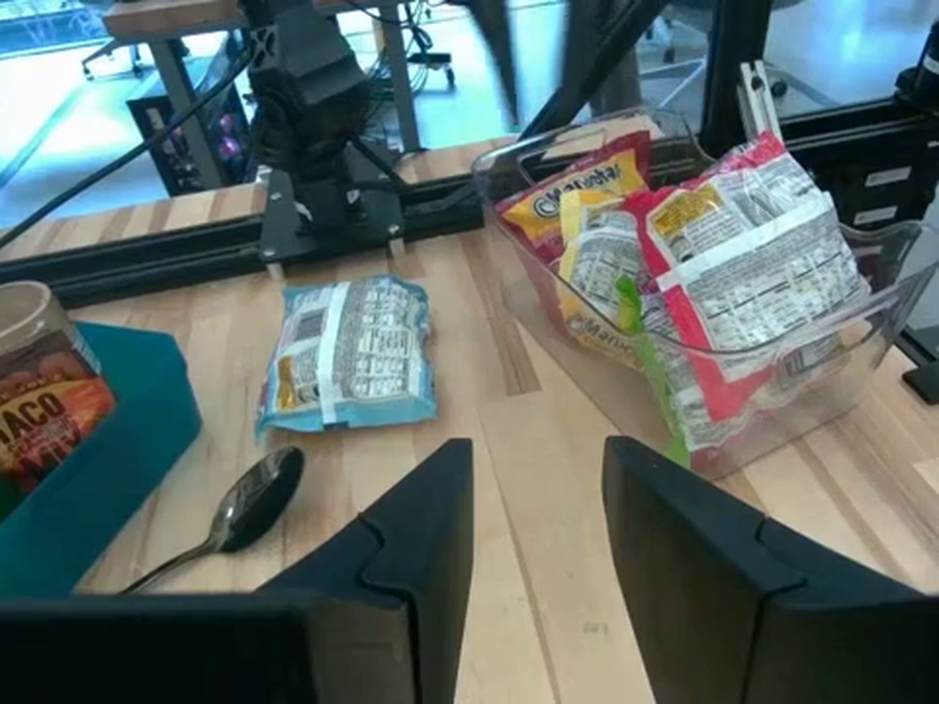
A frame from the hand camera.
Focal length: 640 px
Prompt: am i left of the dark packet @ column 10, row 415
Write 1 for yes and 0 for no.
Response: 0

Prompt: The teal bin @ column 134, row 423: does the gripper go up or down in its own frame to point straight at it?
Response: Move the gripper down.

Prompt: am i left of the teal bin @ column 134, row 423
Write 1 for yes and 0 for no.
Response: 0

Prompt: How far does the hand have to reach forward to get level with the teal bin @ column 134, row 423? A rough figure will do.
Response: 23 cm more.

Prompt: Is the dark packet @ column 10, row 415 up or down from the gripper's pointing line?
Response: Go down.

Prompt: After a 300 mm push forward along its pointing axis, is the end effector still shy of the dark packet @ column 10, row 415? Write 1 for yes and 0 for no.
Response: 0

